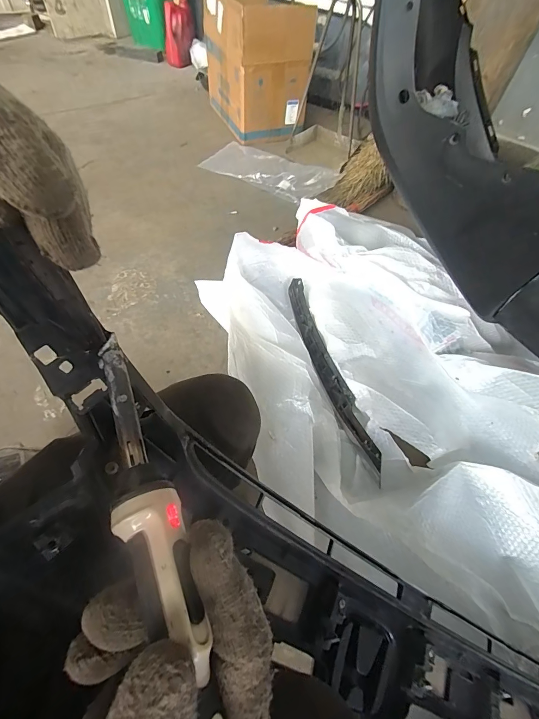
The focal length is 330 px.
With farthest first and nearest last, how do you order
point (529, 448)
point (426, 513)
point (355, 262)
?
point (355, 262), point (529, 448), point (426, 513)

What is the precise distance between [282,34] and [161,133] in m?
0.687

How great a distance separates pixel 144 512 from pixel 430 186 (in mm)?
684

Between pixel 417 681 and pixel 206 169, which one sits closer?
pixel 417 681

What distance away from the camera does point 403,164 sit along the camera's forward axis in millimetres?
605

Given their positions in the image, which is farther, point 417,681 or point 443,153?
point 443,153

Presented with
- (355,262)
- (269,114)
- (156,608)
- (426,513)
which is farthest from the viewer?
(269,114)

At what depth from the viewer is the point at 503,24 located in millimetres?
887

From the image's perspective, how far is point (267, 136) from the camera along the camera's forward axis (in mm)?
1609

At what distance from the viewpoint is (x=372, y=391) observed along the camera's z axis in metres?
0.808

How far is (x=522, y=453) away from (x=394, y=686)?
0.546 meters

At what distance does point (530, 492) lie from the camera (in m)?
0.649

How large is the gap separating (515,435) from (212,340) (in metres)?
0.781

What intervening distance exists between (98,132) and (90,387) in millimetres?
1904

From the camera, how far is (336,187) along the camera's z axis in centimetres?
135.2

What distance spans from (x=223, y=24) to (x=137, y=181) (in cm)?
76.9

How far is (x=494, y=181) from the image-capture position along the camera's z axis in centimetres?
52.4

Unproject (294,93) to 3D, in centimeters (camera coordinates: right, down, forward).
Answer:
(11.4, -122.5, 151.0)

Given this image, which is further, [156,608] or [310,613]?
[310,613]

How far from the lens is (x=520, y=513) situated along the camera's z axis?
0.665 metres

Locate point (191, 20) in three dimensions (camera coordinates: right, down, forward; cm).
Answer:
(-47.6, -207.9, 201.1)

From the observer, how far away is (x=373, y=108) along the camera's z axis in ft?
1.956

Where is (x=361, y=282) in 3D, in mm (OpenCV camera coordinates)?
(279, -232, 993)
